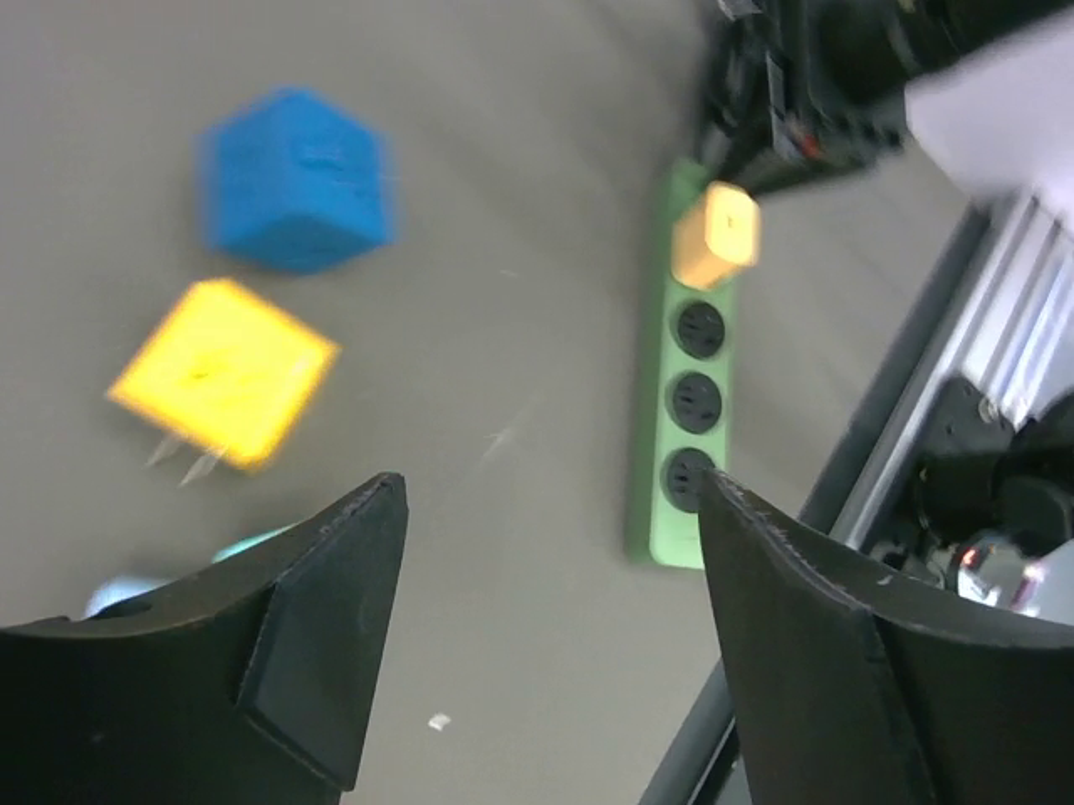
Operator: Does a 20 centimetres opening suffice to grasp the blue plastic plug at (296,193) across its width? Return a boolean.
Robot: true
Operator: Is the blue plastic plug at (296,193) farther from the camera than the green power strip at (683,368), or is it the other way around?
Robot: green power strip
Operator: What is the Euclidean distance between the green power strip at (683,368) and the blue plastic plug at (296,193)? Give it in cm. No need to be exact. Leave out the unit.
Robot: 22
